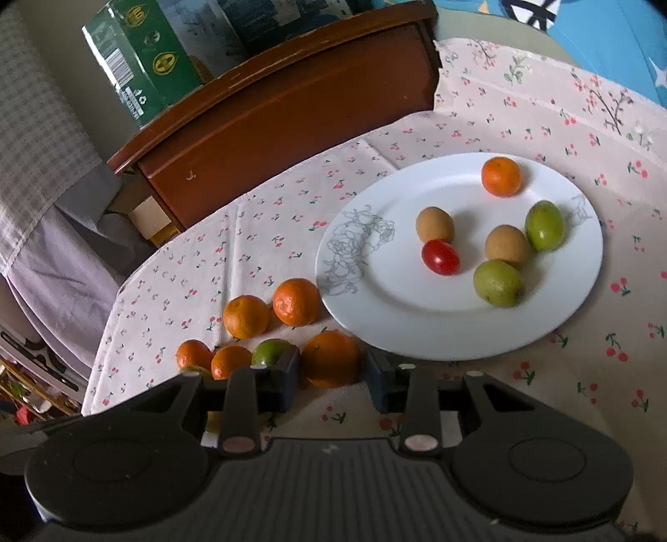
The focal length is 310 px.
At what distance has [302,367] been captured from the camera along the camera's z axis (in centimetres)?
14.8

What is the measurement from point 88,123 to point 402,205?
2.739 ft

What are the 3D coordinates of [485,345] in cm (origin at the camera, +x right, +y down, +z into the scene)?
(7.5, 3.1, 13.4)

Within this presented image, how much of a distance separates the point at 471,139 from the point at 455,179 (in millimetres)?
99

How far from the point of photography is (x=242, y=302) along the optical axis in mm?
218

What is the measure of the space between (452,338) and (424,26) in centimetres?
41.0

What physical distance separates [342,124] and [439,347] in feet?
1.131

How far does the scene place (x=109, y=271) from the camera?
510 mm

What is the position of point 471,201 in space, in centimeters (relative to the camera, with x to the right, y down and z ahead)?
(11.3, -6.2, 22.2)

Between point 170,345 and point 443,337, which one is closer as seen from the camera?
point 443,337

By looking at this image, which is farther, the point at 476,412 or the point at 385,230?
the point at 385,230

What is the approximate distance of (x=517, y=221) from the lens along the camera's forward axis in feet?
0.616

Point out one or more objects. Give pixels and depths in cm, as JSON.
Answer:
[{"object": "round orange mandarin", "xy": [330, 359], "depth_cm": 14.1}, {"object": "white ceramic plate", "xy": [400, 309], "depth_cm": 17.9}]

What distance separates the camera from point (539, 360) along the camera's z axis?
12.4cm

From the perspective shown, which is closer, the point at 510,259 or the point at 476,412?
the point at 476,412

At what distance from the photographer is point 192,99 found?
1.021ft

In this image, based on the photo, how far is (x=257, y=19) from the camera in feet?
1.449

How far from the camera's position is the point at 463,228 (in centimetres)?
20.7
